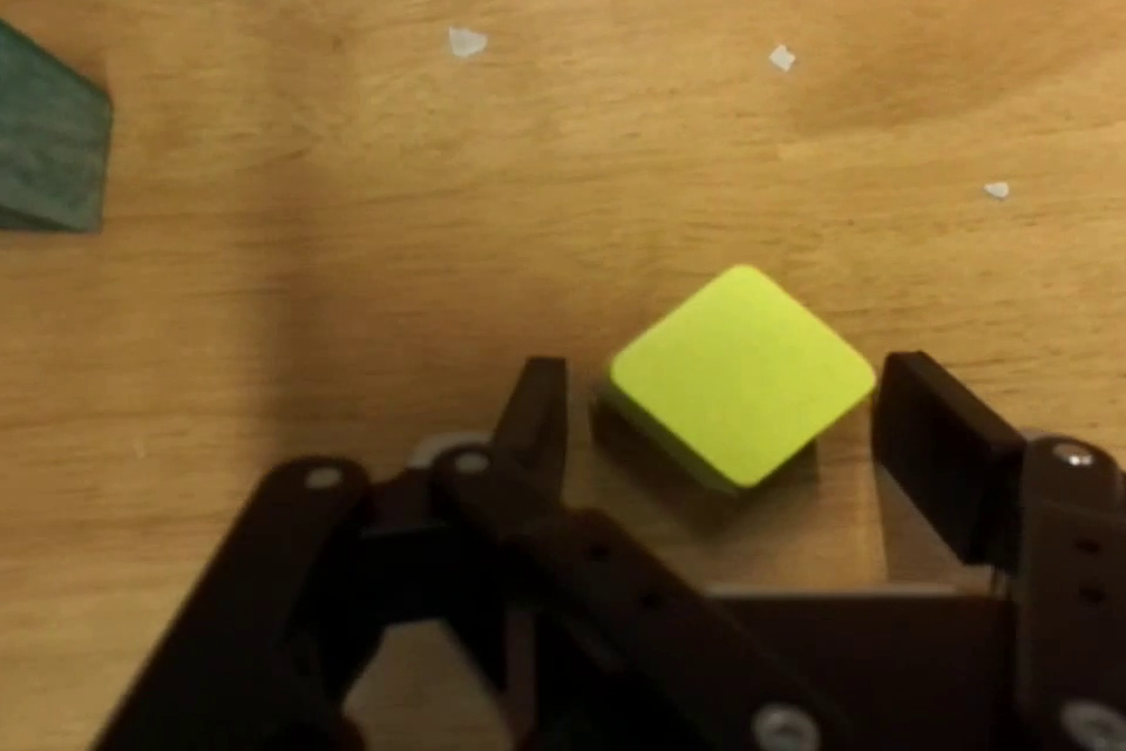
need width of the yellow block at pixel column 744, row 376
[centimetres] Close to 4.0 cm.
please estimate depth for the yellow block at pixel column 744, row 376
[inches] Roughly 6.5 in from the viewpoint.
